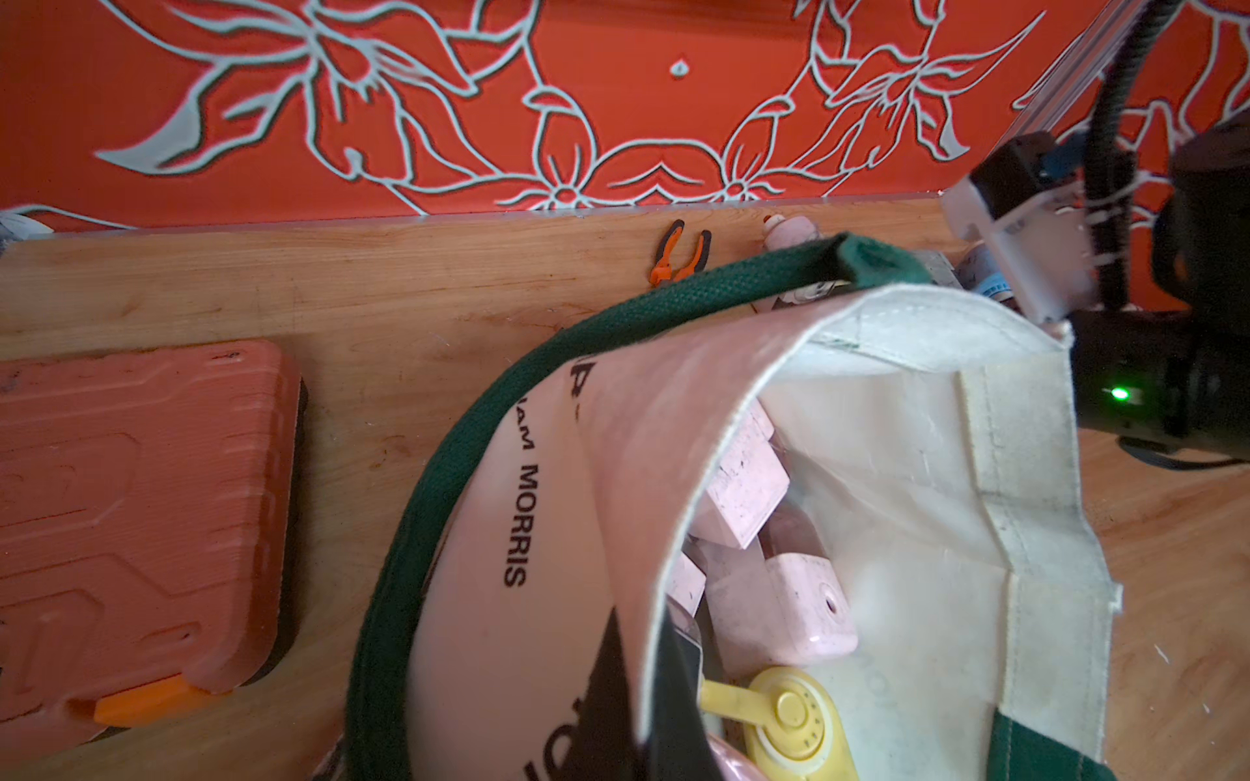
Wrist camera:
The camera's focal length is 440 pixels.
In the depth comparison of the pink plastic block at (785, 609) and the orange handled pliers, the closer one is the pink plastic block.
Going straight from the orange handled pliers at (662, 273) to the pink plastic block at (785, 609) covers 311mm.
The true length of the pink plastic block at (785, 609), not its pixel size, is 71mm.
